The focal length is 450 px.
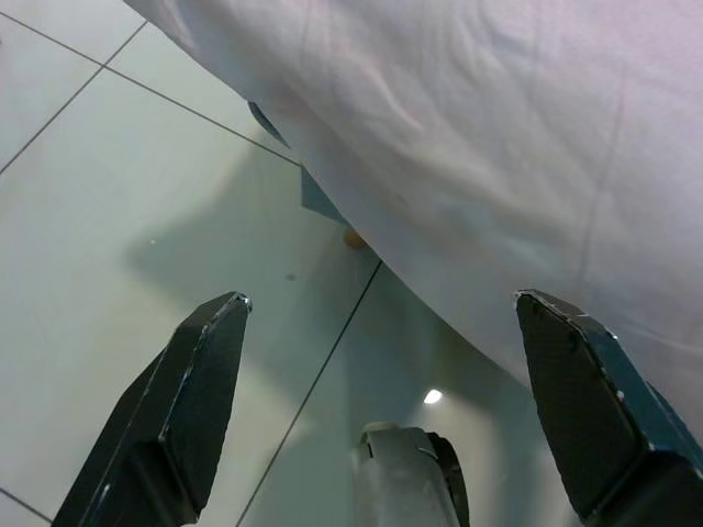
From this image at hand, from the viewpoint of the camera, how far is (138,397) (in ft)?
0.240

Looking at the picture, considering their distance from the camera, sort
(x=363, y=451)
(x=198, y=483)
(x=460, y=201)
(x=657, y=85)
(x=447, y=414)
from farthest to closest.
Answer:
(x=447, y=414)
(x=363, y=451)
(x=460, y=201)
(x=657, y=85)
(x=198, y=483)

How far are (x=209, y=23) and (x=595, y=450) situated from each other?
0.854ft

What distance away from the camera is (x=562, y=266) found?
17.5 centimetres

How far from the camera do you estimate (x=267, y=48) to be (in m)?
0.223

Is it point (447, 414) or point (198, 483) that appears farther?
point (447, 414)

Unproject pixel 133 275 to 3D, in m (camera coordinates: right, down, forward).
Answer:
(-0.326, 0.021, 0.672)

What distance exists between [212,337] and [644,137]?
0.146 m

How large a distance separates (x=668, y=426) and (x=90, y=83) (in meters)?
0.937

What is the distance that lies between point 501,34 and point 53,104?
0.853 m

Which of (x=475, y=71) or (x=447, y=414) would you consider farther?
(x=447, y=414)

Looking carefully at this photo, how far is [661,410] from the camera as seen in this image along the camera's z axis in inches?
2.78

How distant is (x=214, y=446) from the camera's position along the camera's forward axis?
8.6cm

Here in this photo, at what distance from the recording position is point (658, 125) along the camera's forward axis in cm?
14.6

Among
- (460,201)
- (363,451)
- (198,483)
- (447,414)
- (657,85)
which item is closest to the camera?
(198,483)

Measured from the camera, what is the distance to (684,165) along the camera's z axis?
144 mm

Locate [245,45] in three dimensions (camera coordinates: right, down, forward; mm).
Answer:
(-56, -111, 234)

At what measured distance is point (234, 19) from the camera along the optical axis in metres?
0.227

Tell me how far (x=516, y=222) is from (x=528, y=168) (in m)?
0.022

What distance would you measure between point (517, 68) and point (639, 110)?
0.138 ft

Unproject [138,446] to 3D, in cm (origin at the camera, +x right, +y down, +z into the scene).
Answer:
(-3.1, 2.7, 6.6)

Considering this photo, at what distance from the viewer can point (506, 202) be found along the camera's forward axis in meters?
0.178

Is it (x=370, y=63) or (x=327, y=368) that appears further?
(x=327, y=368)
